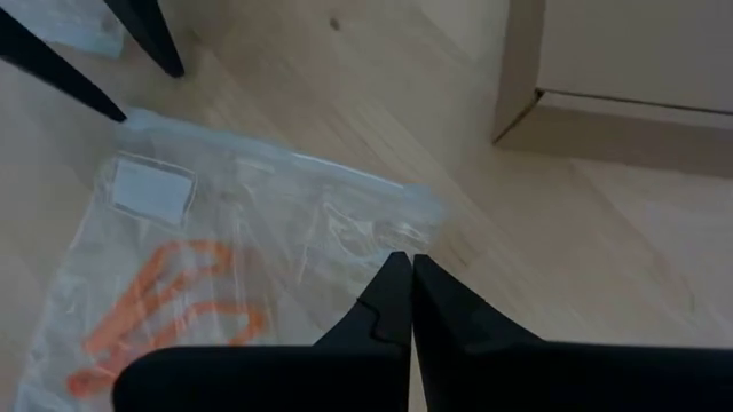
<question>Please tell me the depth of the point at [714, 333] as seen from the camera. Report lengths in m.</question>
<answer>~0.153m.</answer>
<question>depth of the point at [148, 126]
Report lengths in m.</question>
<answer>~0.176m.</answer>
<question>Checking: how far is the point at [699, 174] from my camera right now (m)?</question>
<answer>~0.159m.</answer>
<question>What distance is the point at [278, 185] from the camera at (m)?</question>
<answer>~0.170m.</answer>
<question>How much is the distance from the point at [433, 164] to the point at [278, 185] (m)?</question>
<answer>~0.071m.</answer>
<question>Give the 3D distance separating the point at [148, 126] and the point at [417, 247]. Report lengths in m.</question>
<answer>~0.139m.</answer>
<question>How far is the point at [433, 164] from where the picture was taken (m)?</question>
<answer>~0.167m.</answer>
